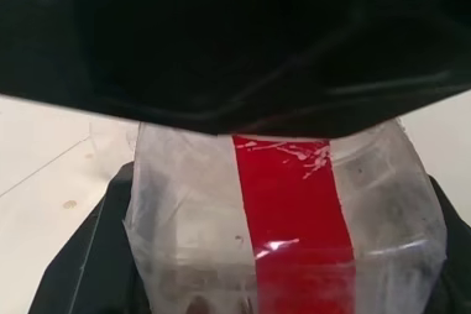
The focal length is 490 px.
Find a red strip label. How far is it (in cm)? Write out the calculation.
Location: (301, 241)
Edges: (257, 280), (354, 270)
Size in pixels = √((354 − 257)² + (280 − 270)²) = 98 px
True size ≈ 1.1 cm
Distance = focal length × true size ÷ size in pixels = 490 × 1.1 ÷ 98 = 5.5 cm
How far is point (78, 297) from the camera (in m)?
0.06
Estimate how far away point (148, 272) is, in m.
0.06
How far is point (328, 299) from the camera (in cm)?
5.9
